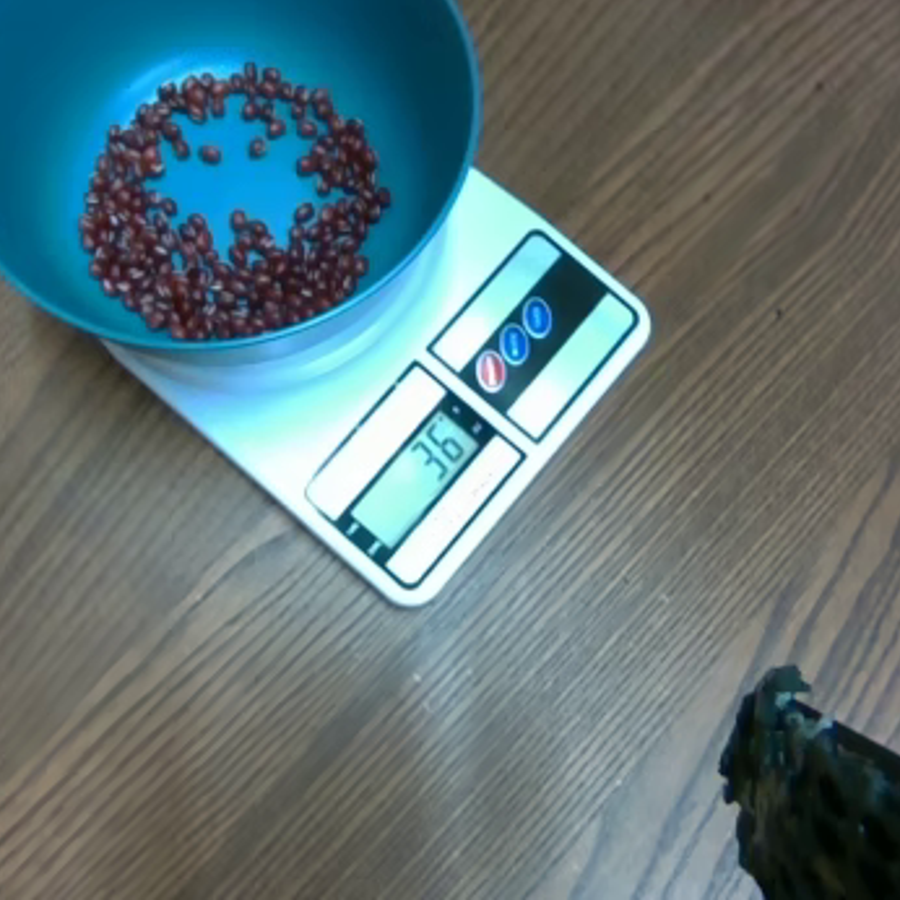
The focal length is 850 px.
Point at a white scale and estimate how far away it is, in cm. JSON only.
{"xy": [399, 427], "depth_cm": 31.6}
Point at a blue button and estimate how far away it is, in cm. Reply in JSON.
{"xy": [537, 313], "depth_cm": 32.7}
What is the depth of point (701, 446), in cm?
33.1
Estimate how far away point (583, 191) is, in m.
0.360
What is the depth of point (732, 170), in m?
0.361
